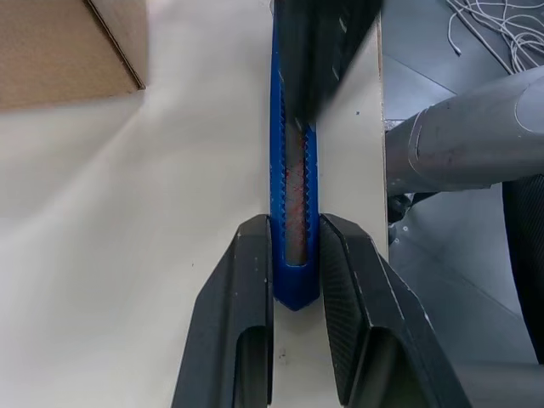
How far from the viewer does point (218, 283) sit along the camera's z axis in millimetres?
68

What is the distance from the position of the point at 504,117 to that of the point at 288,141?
246 mm

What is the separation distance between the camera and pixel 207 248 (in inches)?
4.36

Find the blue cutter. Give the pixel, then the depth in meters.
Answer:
(293, 212), 0.099 meters

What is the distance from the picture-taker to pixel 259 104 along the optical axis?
0.412ft

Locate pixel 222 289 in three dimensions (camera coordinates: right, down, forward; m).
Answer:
(-0.010, 0.017, 0.067)

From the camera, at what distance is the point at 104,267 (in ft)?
0.370

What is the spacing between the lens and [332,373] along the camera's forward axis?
0.090m

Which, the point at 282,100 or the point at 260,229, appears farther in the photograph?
the point at 282,100

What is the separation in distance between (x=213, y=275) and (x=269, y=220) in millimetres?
30

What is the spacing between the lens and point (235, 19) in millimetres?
144

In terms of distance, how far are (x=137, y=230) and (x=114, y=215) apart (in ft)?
0.037

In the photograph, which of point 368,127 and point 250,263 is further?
point 368,127

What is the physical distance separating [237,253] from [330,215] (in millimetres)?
33

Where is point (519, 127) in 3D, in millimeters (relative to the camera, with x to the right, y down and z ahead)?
(194, -59, 259)

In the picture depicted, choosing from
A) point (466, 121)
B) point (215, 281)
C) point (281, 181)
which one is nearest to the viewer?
point (215, 281)

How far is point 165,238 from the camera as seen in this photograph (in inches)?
4.45

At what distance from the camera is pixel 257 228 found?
82mm
